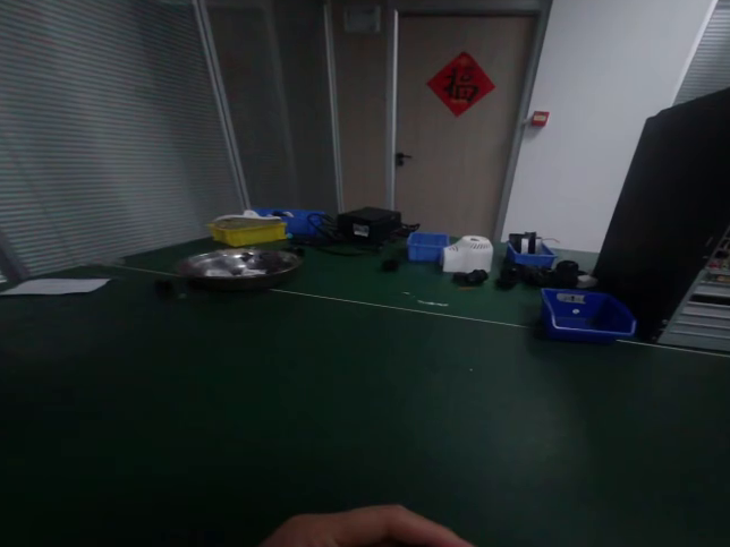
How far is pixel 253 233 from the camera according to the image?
3.285 ft

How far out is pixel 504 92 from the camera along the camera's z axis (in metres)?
2.640

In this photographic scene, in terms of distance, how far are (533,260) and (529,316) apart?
0.287m

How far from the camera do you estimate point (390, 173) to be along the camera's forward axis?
3.376 meters

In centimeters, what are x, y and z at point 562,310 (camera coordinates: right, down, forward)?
(31.9, 7.7, 51.2)

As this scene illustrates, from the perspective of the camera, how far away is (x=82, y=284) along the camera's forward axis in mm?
728

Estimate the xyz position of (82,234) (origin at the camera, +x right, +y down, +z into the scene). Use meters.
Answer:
(-1.294, -0.220, 2.091)

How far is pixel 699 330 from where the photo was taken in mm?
396

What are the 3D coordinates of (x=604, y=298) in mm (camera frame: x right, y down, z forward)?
(385, 51, 498)

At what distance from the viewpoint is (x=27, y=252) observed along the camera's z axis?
188.3 cm

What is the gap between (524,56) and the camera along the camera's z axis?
2402 mm

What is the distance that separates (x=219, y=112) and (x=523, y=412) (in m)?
2.532

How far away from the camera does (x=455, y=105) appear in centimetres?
288.1

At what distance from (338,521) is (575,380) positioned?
0.454 m

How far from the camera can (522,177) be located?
2837 mm

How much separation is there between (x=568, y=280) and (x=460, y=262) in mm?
232

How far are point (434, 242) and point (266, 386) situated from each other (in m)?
0.579

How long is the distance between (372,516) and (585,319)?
0.498 m
